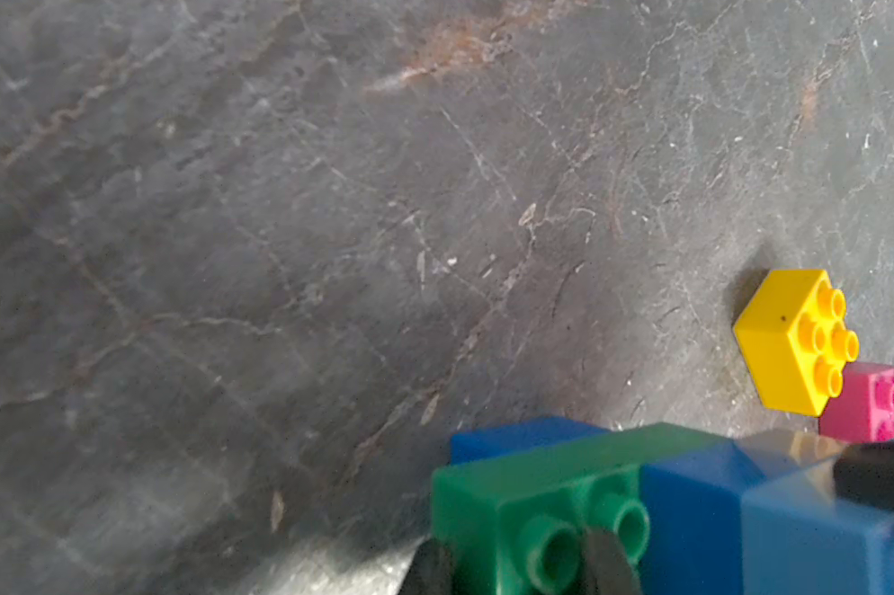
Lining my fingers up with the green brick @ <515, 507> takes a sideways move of 1 millimeter right.
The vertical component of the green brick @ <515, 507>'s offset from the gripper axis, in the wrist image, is 14 millimeters up.
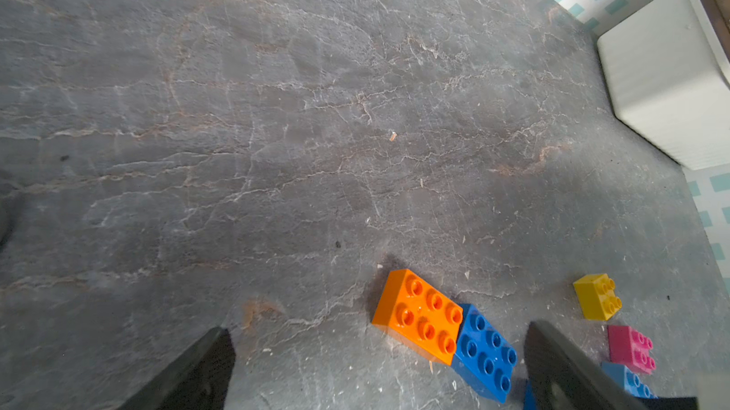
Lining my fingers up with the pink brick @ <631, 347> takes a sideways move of 239 millimeters right.
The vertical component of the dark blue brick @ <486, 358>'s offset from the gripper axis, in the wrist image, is 88 millimeters down.
